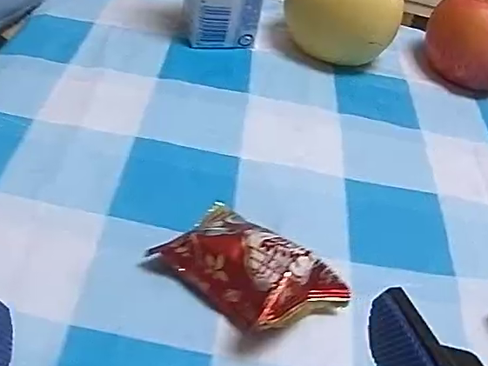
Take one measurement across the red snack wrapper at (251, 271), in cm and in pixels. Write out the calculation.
Real size ≈ 3.7 cm
Edge pixels: (220, 310), (280, 237)
Size in the image = √((280 - 220)² + (310 - 237)²) = 94 px
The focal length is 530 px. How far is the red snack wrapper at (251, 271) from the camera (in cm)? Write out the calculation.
Distance from the camera = focal length × real size / size in the image = 530 × 3.7 / 94 = 20.9 cm
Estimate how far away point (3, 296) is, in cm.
19.8
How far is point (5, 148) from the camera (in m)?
0.26
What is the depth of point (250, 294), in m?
0.19
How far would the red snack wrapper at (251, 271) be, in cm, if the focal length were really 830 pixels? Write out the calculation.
Distance from the camera = focal length × real size / size in the image = 830 × 3.7 / 94 = 32.7 cm
